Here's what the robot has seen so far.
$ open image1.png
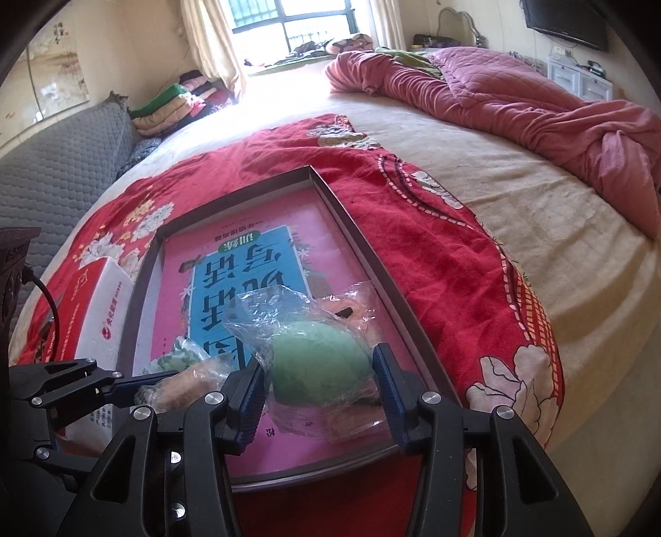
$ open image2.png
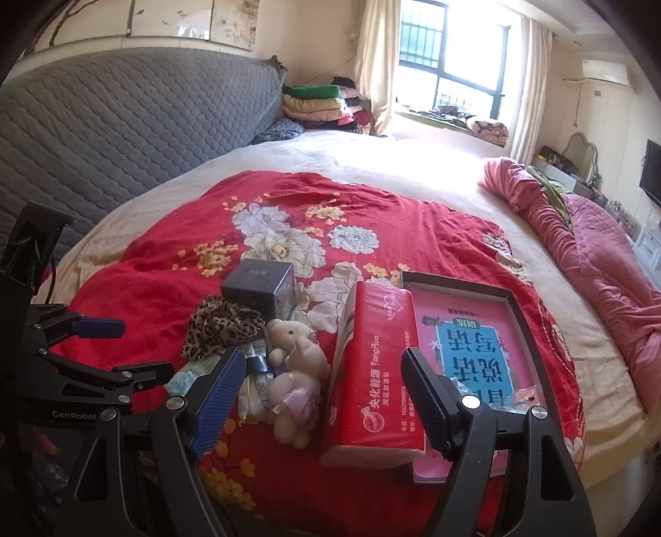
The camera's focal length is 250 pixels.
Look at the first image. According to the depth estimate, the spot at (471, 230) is 19.9 cm from the camera.
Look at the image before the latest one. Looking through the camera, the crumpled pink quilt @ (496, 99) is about 34.6 cm away.
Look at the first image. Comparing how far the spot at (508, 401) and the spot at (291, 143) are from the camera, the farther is the spot at (291, 143).
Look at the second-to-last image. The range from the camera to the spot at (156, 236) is 28.1 cm.
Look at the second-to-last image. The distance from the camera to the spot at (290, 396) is 10.5 cm.
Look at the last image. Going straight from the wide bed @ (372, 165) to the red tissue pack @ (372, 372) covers 96.6 cm.
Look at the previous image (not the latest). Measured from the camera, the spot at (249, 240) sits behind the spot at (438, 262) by 7.1 cm.
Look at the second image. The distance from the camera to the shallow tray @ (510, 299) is 37.5 cm.
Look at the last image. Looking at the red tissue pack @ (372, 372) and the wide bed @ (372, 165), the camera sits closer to the red tissue pack.
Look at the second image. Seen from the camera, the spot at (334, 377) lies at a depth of 22.4 cm.
